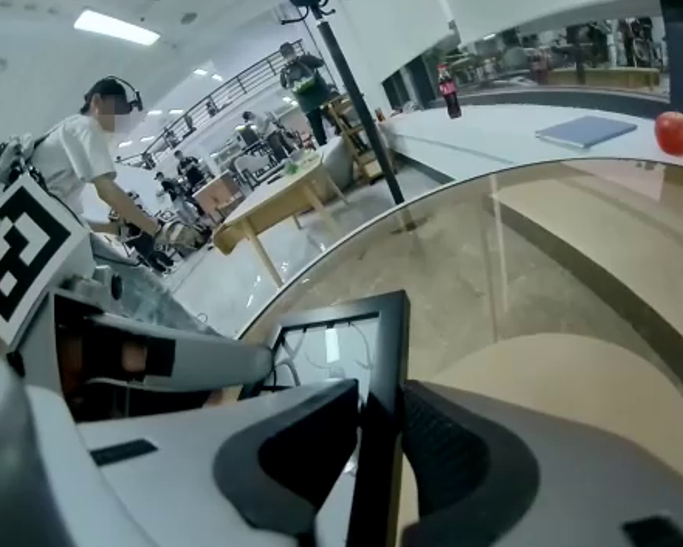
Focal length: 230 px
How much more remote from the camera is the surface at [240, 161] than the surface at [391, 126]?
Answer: 0.90 m
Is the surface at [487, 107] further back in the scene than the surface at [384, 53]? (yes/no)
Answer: no
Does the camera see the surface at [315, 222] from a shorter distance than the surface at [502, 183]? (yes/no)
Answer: no
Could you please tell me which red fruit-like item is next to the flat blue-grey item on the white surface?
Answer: A red apple.
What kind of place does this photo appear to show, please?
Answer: A large, busy indoor workspace.
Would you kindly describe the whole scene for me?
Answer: A gripper is closed on the edge of a black frame at a round, glass-like tabletop. Beyond it, a white surface holds a bottle with a red label, a flat blue-grey item and a red apple. In the background, several people are in a bright room with a wooden table, a railing and assorted equipment.
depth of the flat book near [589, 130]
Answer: 0.28 m
